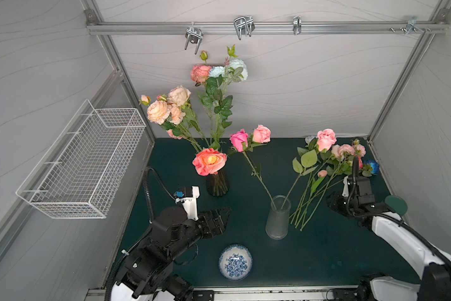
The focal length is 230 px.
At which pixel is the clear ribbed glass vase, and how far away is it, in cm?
(277, 220), 85.6 cm
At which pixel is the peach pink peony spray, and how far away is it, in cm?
(170, 109), 72.1 cm
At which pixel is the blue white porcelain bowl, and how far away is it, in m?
(235, 262), 0.828 m
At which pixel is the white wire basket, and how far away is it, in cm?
(102, 140), 78.8 cm
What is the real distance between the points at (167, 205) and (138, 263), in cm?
15.0
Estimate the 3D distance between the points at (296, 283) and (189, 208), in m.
0.47
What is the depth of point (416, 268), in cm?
48.6
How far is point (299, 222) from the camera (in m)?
0.93
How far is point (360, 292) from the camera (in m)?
0.69
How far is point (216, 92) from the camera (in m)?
0.81
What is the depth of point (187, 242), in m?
0.55
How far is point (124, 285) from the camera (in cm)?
45.3
